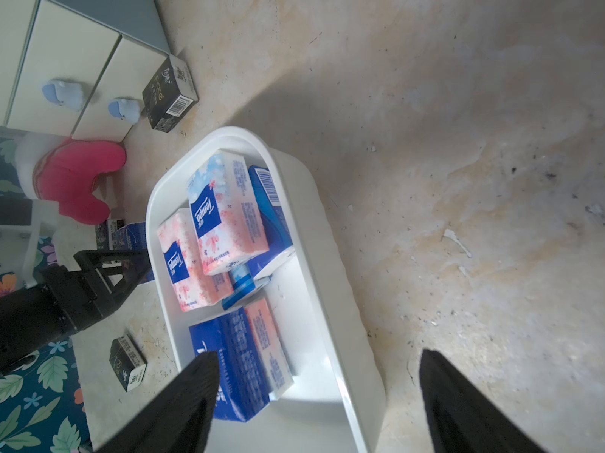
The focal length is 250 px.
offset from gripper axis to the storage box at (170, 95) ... left: 14.7 centimetres, up: 8.0 centimetres
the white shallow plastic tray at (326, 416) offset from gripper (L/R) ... right: 1.4 centimetres
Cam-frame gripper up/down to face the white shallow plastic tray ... down
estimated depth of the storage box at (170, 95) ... 26.4 centimetres
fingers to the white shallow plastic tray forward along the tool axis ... 6.2 centimetres
